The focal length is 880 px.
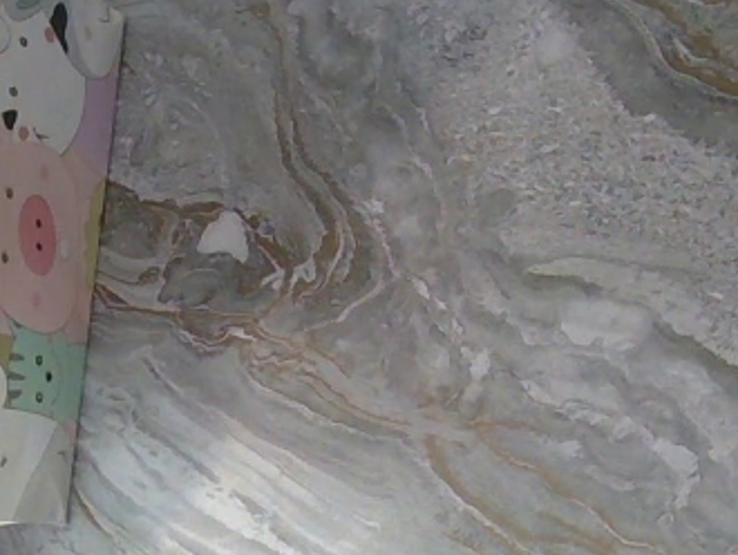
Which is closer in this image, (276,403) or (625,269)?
(625,269)

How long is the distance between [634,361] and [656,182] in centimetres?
5.4

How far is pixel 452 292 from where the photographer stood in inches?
11.23

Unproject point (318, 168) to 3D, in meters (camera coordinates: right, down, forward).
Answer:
(-0.019, -0.038, 0.314)

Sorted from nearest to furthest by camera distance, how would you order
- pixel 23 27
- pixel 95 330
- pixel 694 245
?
pixel 694 245 → pixel 23 27 → pixel 95 330

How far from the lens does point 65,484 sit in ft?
1.02

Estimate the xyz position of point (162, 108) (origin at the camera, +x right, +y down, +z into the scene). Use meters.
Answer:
(-0.082, -0.067, 0.344)

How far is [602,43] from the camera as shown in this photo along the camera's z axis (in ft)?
0.96

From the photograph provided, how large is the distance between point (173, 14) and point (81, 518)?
203 millimetres

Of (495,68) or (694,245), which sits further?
(495,68)

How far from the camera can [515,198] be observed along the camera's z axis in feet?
0.94

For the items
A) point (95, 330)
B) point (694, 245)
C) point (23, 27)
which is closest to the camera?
point (694, 245)

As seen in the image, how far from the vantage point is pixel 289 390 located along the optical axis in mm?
293

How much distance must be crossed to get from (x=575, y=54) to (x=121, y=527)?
0.724ft

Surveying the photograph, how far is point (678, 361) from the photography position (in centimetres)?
25.9

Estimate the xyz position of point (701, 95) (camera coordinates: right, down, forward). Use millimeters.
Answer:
(97, -53, 278)

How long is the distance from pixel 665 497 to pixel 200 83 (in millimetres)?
221

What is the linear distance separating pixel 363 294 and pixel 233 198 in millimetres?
65

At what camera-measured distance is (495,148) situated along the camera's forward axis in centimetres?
29.5

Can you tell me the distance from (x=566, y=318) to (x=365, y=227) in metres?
0.07

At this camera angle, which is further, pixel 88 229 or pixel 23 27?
pixel 88 229

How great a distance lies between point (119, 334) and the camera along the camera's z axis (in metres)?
0.32

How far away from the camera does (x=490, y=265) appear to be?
284 mm
